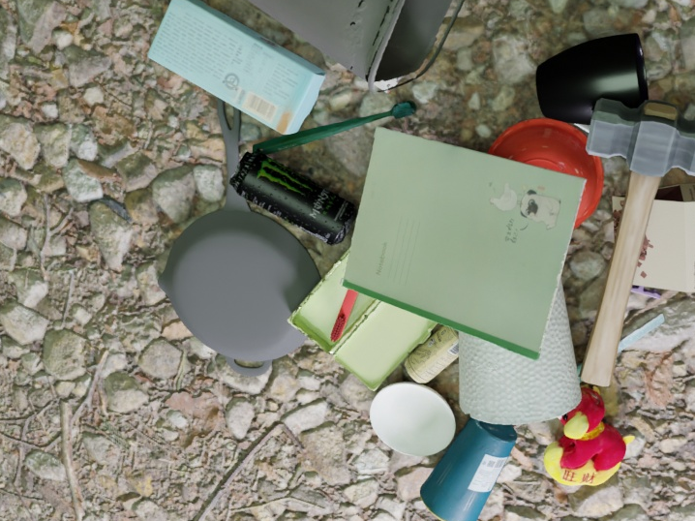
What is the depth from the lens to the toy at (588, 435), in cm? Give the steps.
Edge pixels: (598, 389), (552, 479)
True span across the line of sight ~ 11.4 cm
Span in the image = sqrt((598 - 552)**2 + (479 - 389)**2) = 101 px
Focal length ~ 890 px
Distance from the camera = focal length * true span / span in the image = 890 * 11.4 / 101 = 100.5 cm
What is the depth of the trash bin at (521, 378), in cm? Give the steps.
Edge pixels: (558, 285), (558, 417)
True span across the line of sight ~ 14.1 cm
Span in the image = 417 - 285 = 132 px
Distance from the camera = focal length * true span / span in the image = 890 * 14.1 / 132 = 95.1 cm
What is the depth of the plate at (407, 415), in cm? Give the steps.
Edge pixels: (369, 420), (455, 421)
True span across the line of sight ~ 10.2 cm
Span in the image = sqrt((455 - 369)**2 + (421 - 420)**2) = 86 px
Distance from the camera = focal length * true span / span in the image = 890 * 10.2 / 86 = 105.6 cm
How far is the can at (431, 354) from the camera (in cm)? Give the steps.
Edge pixels: (409, 378), (458, 333)
True span across the line of sight ~ 7.6 cm
Span in the image = sqrt((458 - 409)**2 + (378 - 333)**2) = 67 px
Distance from the camera = focal length * true span / span in the image = 890 * 7.6 / 67 = 101.0 cm
